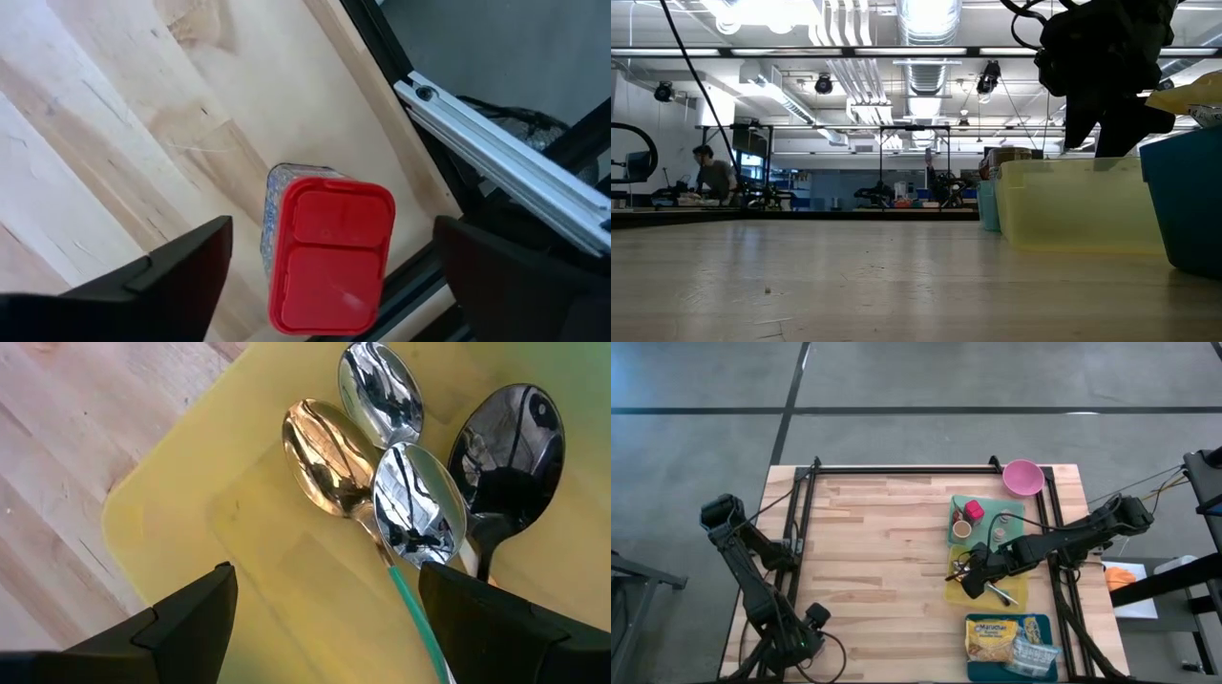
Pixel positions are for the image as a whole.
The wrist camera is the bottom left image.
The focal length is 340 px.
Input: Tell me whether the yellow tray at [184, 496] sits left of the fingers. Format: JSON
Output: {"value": true}
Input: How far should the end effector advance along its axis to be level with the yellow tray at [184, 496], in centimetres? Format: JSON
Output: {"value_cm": 10.8}
